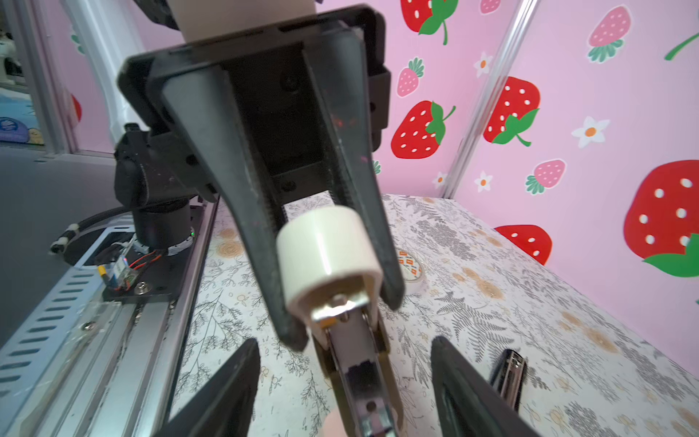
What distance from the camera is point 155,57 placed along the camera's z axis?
8.4 centimetres

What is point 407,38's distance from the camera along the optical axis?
619mm

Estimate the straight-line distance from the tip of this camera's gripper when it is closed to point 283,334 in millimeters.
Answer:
49

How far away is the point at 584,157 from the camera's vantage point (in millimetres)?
553

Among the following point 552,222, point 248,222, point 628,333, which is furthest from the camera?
point 552,222

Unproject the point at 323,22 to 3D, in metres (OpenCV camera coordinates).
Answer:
(-0.008, -0.068, 0.093)

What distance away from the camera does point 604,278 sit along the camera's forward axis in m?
0.51

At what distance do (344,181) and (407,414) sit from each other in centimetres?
26.5

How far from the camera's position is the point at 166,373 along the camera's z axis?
0.22 meters

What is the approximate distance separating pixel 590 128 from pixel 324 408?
2.410ft

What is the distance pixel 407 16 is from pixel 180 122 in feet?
2.31

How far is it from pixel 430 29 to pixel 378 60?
0.67 meters

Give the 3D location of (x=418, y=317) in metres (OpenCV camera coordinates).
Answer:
(0.104, 0.140, 0.350)

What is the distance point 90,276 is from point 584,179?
88.5 cm

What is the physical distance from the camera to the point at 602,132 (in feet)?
1.73

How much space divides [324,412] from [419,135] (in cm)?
70.8

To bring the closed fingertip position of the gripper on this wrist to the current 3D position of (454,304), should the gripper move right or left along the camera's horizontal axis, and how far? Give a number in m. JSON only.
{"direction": "right", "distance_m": 0.175}

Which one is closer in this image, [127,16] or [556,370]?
[127,16]

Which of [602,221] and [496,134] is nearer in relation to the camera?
[602,221]

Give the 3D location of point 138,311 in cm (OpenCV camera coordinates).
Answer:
(-22.4, 10.1, 26.6)

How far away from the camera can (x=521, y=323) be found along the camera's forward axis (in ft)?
1.28

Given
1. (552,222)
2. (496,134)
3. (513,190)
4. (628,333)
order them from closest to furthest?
(628,333) → (552,222) → (513,190) → (496,134)

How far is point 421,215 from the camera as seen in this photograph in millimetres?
664

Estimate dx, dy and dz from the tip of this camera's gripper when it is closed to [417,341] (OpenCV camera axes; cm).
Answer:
(9.4, 10.5, 22.1)

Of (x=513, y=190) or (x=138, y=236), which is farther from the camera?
(x=513, y=190)

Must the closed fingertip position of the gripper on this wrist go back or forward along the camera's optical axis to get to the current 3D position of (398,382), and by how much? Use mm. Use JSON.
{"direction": "forward", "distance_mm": 170}

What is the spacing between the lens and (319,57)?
79mm
